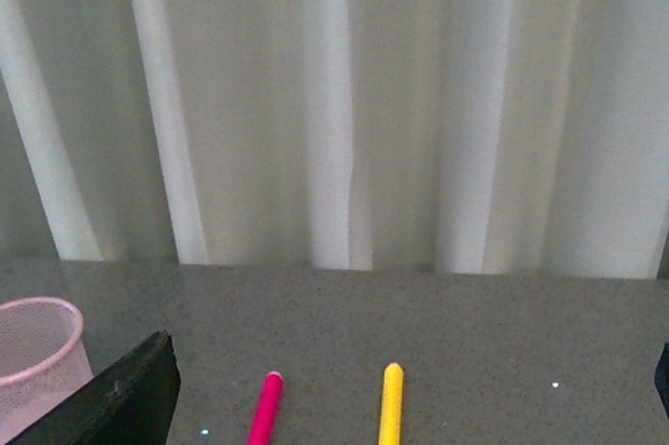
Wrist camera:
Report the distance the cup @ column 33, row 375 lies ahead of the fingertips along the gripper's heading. 18 cm from the fingertips.
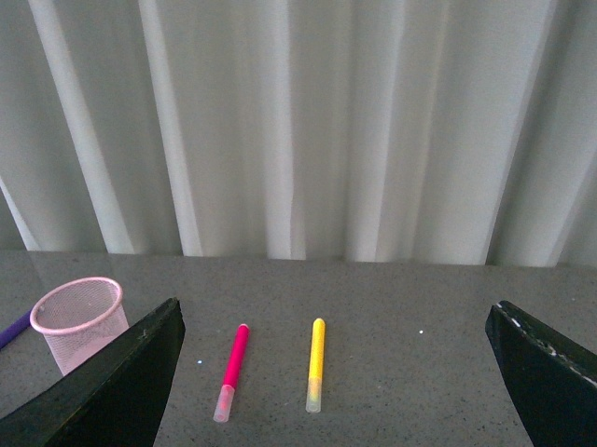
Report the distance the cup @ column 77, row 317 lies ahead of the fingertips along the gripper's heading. 23 cm from the fingertips.
